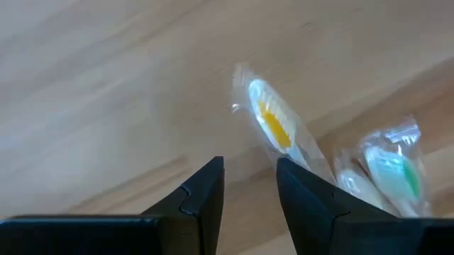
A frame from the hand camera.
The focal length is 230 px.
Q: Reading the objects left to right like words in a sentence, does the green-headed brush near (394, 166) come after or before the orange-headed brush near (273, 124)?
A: After
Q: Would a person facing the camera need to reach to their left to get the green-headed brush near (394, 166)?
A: Yes
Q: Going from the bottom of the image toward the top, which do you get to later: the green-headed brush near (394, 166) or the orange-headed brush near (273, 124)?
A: The orange-headed brush
